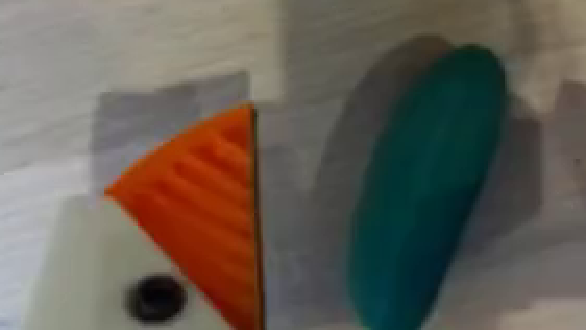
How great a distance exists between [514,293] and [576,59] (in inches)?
3.07

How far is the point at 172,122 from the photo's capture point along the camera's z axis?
0.219 meters

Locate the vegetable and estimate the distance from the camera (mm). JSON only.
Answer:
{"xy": [426, 220], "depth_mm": 206}

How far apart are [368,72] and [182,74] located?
0.054 meters

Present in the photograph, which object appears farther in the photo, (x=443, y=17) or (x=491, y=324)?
(x=491, y=324)

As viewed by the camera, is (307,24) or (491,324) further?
(491,324)

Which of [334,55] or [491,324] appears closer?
[334,55]

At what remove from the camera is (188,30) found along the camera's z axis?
8.29 inches

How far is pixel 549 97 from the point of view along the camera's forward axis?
231 mm

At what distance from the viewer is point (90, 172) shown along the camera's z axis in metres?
0.222

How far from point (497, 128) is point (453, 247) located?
3.6 cm

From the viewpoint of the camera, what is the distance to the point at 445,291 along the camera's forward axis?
250 mm

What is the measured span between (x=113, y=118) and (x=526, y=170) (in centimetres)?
12.6

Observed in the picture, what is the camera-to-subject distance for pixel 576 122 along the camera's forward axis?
23.5 centimetres

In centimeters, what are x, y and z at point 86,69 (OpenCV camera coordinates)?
(-5.9, -2.7, 21.1)

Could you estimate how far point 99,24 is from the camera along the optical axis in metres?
0.207

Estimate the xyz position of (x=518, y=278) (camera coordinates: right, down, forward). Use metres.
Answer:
(0.072, 0.036, 0.252)

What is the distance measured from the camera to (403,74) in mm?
223
